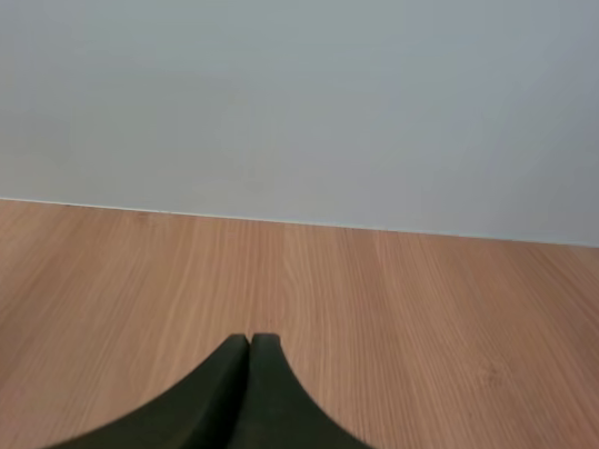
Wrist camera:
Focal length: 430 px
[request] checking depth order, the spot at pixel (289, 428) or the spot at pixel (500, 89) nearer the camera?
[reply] The spot at pixel (289, 428)
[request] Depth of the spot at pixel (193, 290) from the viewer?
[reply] About 32.4 centimetres
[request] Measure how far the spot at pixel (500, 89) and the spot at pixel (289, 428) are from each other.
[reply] About 34.7 centimetres
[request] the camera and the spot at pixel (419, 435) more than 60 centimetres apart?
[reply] Nope
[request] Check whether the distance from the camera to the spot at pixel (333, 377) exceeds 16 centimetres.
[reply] Yep
